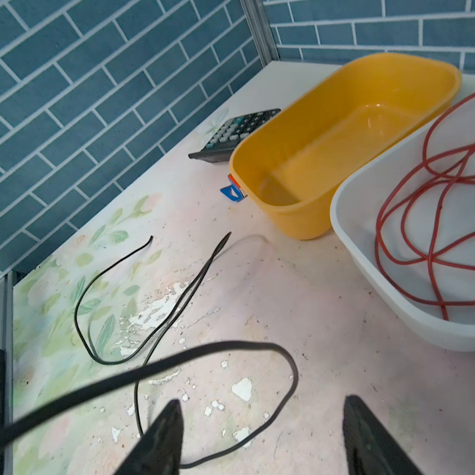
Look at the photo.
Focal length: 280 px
Would the gripper still be short of the yellow tub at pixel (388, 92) after advancing 0.2 m in the direction it points?
Yes
how much sideways and how much vertical for the gripper to target the yellow tub
(in m) Positive means right and down.
(+0.175, -0.093)
